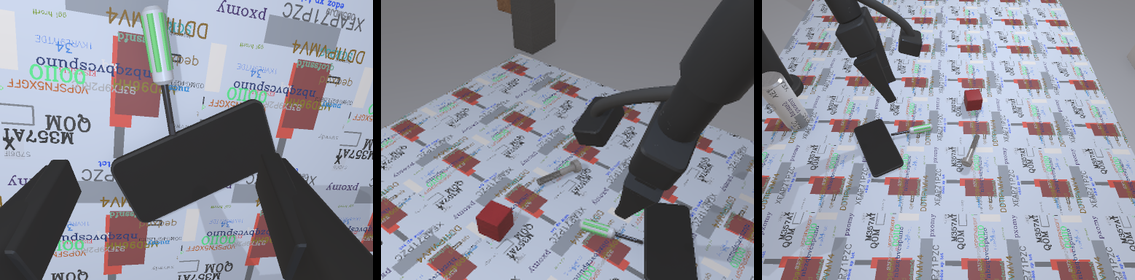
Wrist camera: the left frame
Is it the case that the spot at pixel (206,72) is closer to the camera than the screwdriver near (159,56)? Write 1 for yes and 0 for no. 0
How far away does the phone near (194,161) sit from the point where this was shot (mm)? The camera is 223 millimetres from the phone near (194,161).
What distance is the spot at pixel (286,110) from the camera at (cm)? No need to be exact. Estimated at 23 centimetres.
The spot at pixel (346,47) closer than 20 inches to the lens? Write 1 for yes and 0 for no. 1
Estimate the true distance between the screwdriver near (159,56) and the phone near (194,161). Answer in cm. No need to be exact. 9 centimetres or so.
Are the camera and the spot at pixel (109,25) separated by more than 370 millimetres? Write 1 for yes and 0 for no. 0
